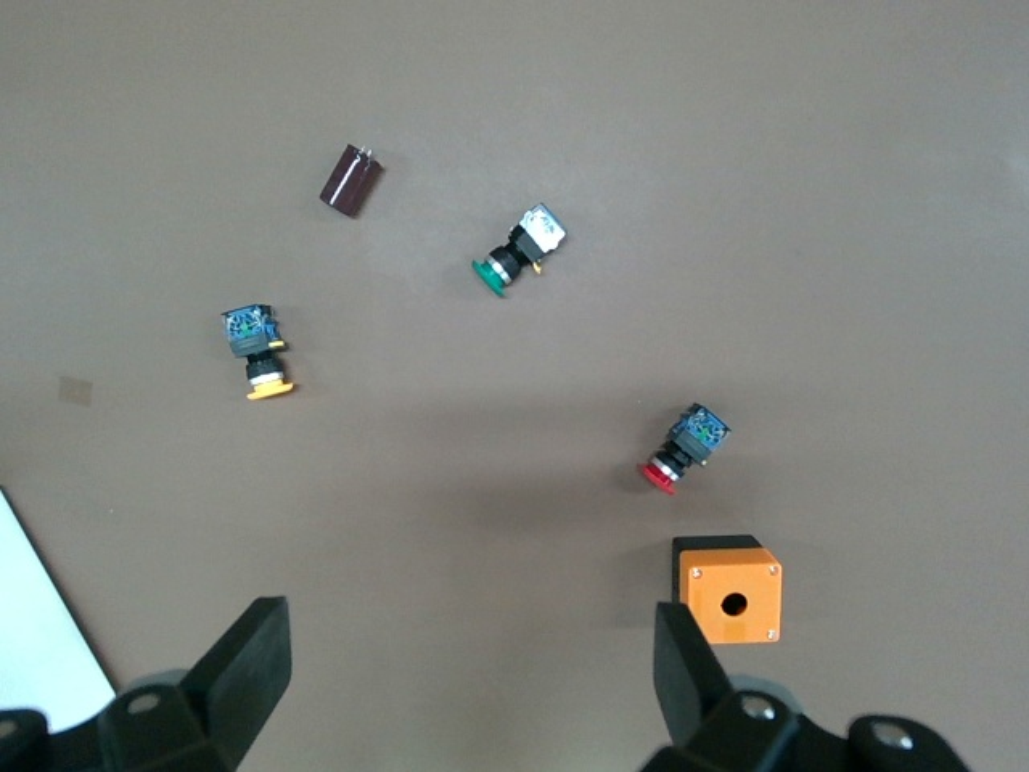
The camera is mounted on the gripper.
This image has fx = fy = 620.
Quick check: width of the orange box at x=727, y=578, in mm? 86 millimeters
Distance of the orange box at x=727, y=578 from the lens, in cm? 51.2 centimeters
